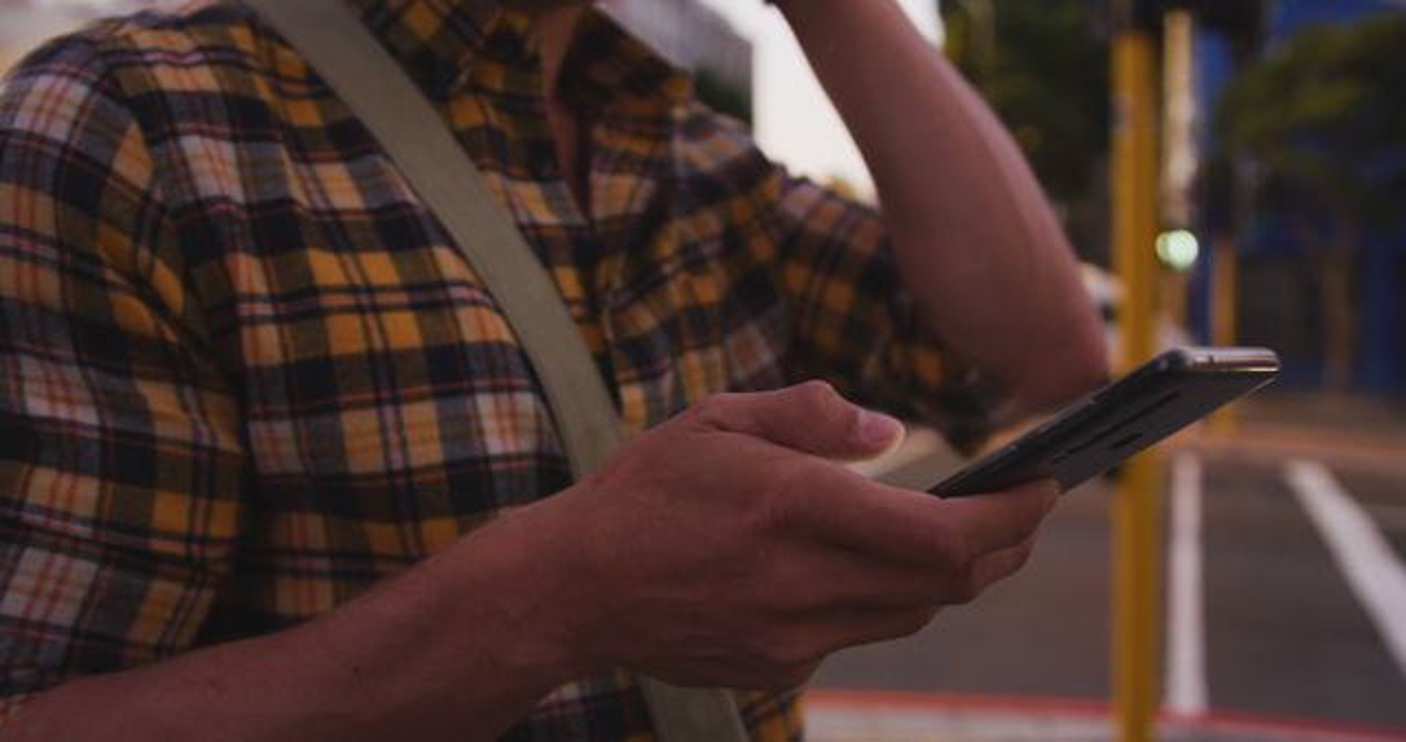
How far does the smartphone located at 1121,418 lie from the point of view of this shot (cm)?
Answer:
71.9 cm
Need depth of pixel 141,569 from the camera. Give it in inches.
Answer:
31.5 in
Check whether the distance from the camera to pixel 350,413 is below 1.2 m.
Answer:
yes
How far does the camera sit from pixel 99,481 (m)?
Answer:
0.794 m
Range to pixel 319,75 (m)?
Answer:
0.895 m
